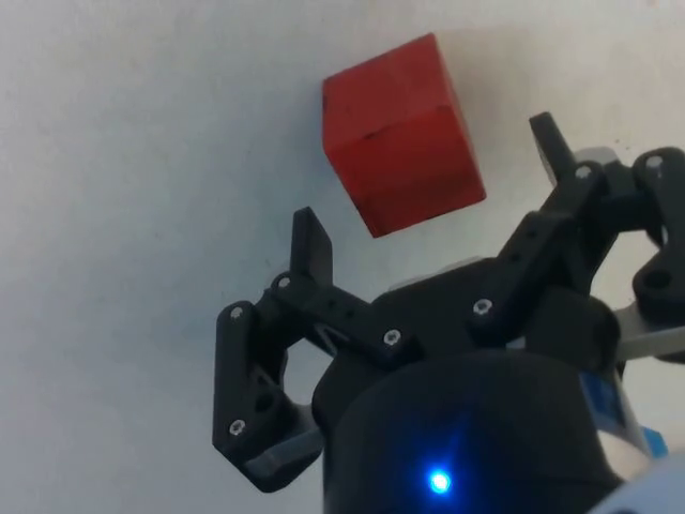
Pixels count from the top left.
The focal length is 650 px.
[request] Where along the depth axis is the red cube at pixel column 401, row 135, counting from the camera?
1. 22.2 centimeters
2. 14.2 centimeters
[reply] 1
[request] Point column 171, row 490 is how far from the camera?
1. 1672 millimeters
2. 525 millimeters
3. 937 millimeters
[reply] 2
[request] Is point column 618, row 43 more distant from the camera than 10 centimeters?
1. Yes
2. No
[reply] 1
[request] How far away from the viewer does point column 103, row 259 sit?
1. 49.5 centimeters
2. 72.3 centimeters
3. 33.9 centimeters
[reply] 3
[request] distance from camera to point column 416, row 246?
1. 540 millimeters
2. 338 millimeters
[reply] 2
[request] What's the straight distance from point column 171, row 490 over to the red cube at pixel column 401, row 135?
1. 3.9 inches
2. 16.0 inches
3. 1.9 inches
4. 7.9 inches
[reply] 2
